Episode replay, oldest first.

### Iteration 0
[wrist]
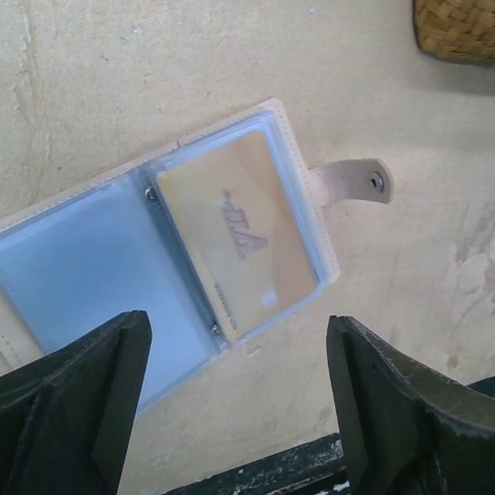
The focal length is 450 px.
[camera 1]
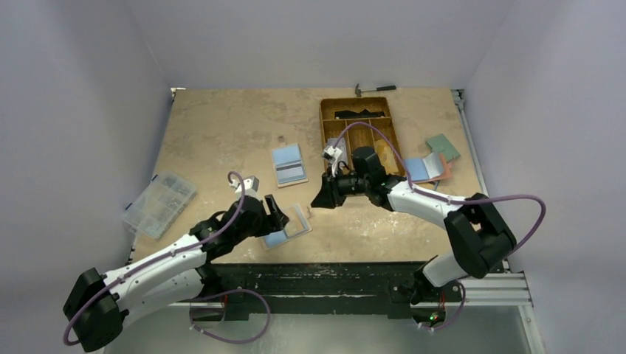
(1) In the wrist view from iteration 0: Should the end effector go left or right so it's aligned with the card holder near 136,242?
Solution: Left

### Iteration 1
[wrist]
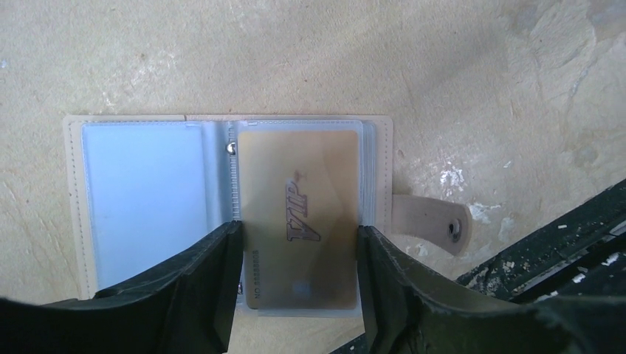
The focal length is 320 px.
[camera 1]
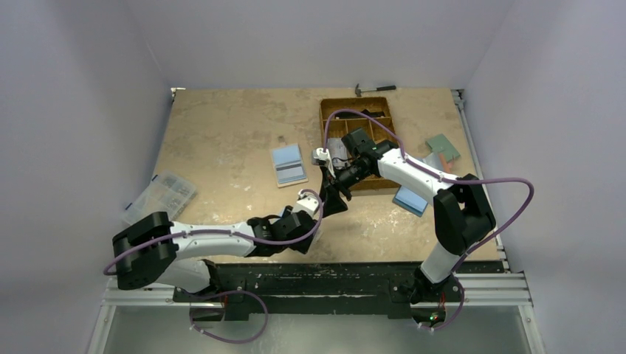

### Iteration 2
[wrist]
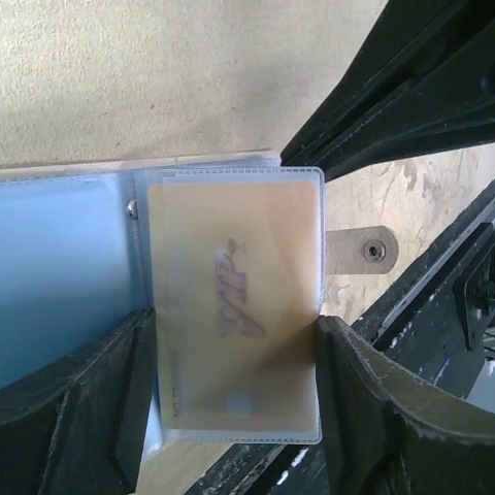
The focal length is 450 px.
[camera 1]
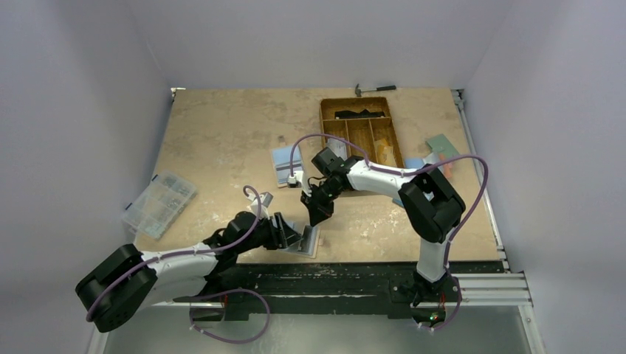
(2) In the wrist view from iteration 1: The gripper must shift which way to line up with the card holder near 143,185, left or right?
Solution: Left
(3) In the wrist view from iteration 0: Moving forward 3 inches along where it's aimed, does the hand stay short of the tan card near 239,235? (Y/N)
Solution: N
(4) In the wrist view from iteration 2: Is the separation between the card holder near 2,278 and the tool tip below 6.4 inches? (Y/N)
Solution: Y
